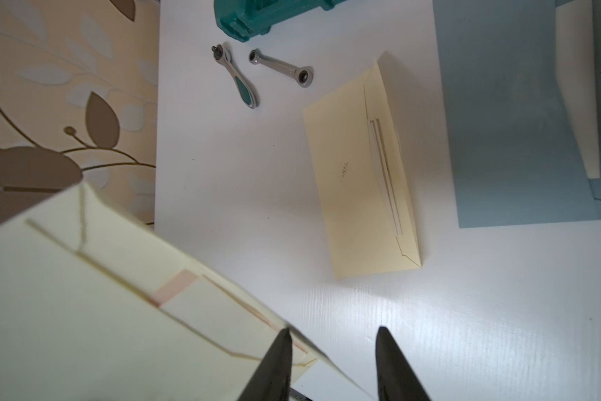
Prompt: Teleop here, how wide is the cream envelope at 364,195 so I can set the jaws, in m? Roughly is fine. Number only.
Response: 0.11

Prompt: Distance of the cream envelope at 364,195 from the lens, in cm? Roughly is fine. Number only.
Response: 28

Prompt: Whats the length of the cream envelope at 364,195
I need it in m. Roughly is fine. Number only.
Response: 0.22

